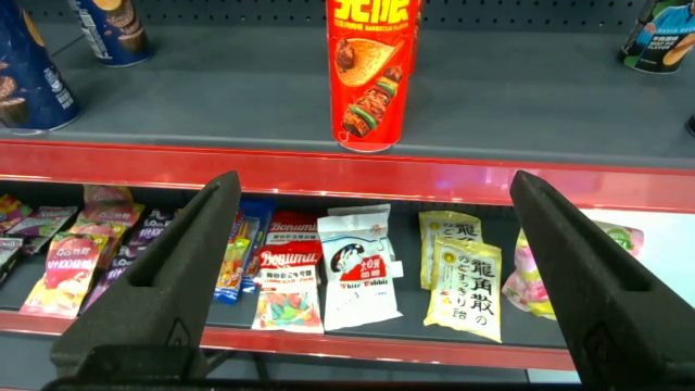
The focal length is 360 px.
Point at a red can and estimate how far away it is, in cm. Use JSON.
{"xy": [370, 23], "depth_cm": 23.7}
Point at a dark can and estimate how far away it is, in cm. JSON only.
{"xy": [657, 47], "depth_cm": 41.2}
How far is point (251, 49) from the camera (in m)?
0.484
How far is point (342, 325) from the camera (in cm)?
63.0
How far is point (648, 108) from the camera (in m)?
0.376
